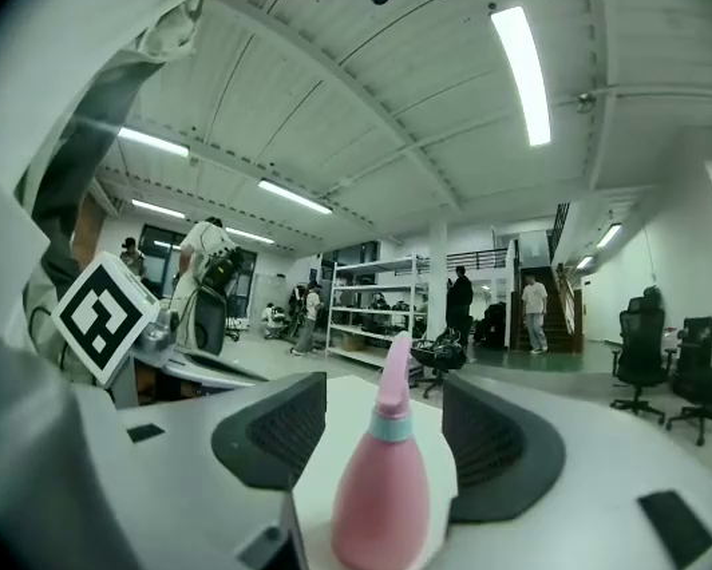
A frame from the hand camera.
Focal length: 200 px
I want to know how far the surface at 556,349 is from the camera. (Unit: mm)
2943 millimetres

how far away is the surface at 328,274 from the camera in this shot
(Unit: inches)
197.7 inches

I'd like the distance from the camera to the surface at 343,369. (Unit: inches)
125.7 inches

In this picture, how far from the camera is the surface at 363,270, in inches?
150.7 inches

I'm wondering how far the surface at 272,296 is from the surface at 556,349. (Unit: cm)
670.2 centimetres

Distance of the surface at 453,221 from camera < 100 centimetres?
No

